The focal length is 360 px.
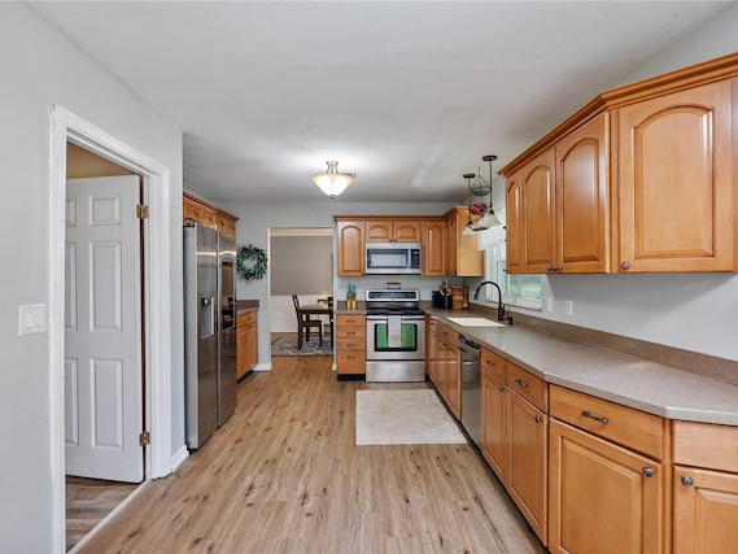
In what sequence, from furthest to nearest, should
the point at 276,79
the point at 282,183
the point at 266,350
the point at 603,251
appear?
1. the point at 266,350
2. the point at 282,183
3. the point at 276,79
4. the point at 603,251

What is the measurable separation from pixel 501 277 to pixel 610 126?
2525 mm

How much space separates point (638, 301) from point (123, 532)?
2.99 metres

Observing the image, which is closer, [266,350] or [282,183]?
[282,183]

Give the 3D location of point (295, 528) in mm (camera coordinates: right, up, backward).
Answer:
(-400, -1361, -1973)

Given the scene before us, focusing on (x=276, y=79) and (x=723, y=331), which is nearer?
(x=723, y=331)

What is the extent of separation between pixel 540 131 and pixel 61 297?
3.11m

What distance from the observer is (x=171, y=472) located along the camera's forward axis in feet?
8.25

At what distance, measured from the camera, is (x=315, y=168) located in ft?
11.8

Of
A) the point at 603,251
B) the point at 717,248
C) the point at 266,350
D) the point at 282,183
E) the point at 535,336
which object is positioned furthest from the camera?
the point at 266,350

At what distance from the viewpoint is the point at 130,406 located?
2.38m

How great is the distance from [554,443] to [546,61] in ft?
6.08

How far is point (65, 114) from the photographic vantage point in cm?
163

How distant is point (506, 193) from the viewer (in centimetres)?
282

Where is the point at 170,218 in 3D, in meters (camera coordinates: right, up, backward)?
(-1.39, 0.41, -2.55)

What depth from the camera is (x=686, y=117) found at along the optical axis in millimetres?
1474

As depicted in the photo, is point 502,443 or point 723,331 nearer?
point 723,331

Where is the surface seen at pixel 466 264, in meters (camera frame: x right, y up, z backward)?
(1.21, 0.16, -4.54)

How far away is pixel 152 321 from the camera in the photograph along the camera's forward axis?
7.84 feet

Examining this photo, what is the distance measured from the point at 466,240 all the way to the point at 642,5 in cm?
313

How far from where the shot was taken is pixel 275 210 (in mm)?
5299

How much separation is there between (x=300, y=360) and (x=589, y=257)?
486 centimetres

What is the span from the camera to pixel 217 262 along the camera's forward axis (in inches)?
124
